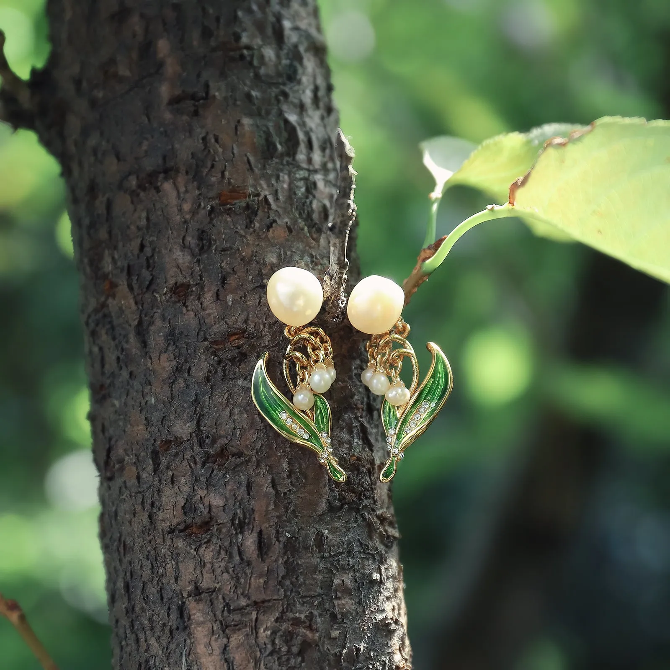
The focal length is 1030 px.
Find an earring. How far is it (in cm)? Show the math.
Pixel: (307, 366)
Edges: (289, 267), (331, 478)
Size in pixels = √((331 - 289)² + (478 - 267)²) = 215 px
Real size ≈ 3.9 cm
Depth = focal length · real size / size in pixels = 1030 · 3.9 / 215 = 18.7 cm
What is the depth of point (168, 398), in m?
0.192
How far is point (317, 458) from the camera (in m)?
0.188
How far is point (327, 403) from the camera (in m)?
0.194
